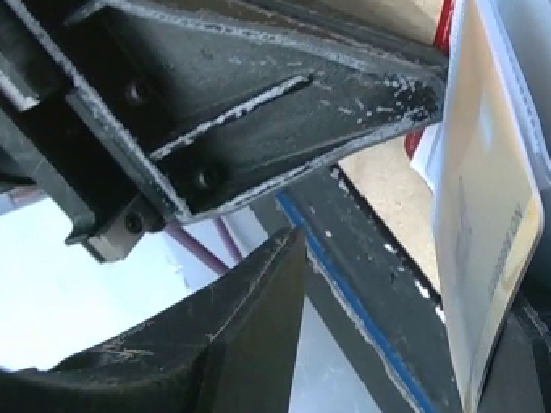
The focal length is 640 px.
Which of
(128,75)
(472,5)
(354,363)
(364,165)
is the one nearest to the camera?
(472,5)

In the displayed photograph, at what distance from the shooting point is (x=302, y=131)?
0.550 feet

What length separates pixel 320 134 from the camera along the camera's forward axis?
0.17m

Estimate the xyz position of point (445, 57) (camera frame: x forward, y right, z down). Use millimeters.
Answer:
(149, 41, -36)

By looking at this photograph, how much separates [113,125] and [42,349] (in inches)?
108.02

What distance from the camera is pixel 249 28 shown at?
15.0 cm

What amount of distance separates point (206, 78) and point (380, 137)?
0.155 ft

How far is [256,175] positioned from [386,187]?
0.06 m

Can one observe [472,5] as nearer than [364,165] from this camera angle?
Yes

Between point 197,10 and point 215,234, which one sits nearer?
point 197,10

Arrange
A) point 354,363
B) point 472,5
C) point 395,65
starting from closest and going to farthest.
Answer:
point 472,5
point 395,65
point 354,363

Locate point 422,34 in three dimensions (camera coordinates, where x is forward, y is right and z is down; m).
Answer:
(0.166, 0.039, -0.047)

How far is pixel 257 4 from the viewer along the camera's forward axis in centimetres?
15.9

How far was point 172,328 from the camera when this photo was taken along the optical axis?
0.09 m

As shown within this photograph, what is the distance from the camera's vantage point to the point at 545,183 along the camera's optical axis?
8.5 centimetres

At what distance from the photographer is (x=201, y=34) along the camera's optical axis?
0.520 feet

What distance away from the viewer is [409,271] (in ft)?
0.75

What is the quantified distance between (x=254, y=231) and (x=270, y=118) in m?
0.23

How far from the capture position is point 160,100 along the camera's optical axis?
0.17 metres

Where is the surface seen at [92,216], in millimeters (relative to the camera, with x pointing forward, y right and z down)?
(177, -47, 2)

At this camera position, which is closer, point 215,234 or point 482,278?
point 482,278

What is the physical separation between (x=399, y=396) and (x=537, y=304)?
0.650 ft

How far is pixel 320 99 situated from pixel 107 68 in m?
0.05
